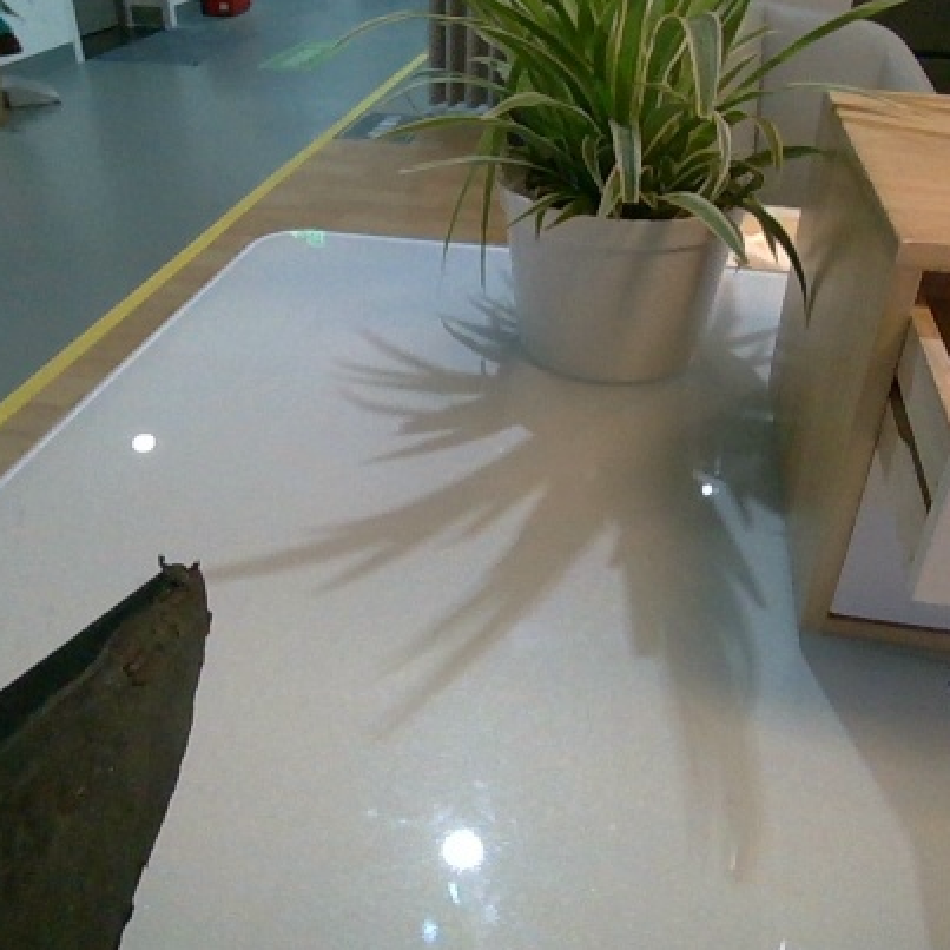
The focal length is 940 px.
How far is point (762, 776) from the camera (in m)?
0.398
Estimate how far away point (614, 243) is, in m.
0.609
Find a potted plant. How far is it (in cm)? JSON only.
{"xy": [623, 74], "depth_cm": 56.0}
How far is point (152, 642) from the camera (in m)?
0.085
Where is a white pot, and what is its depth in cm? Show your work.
Pixel: (611, 293)
Endpoints: (516, 281), (709, 310)
Size in pixels = sqrt((709 - 516)^2 + (310 - 281)^2) = 195 px
Physical size: about 13.8 cm
Depth = focal length * physical size / size in pixels = 940 * 13.8 / 195 = 66.5 cm
